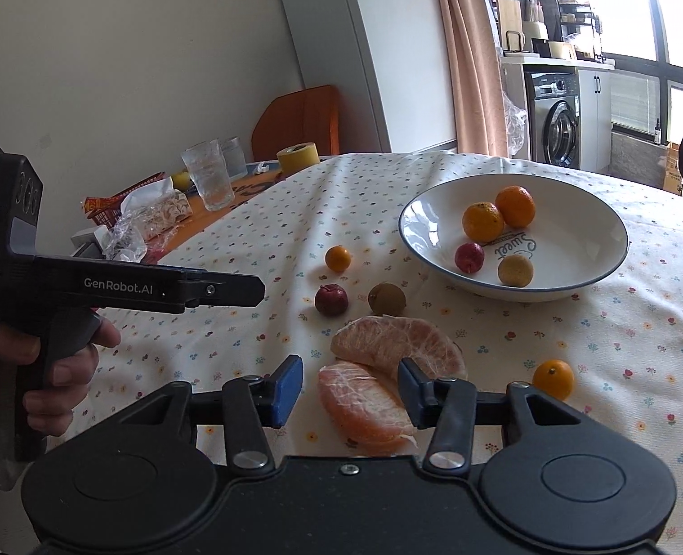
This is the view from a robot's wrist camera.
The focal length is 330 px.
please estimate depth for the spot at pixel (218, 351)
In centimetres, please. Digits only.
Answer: 26.2
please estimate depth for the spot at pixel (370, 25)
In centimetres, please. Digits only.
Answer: 84.4
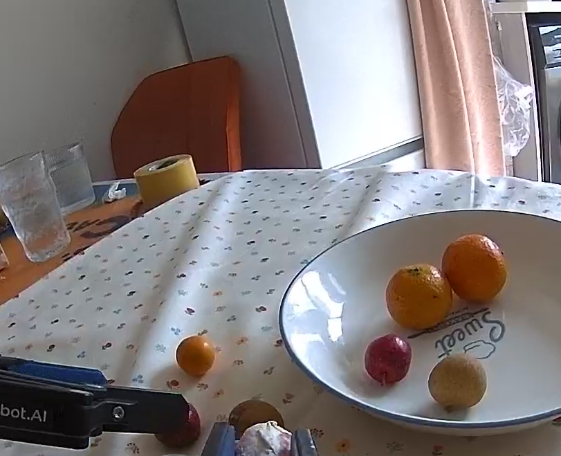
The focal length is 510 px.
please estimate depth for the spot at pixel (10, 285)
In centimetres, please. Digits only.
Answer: 54.1
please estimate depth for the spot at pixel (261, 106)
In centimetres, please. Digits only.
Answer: 124.4
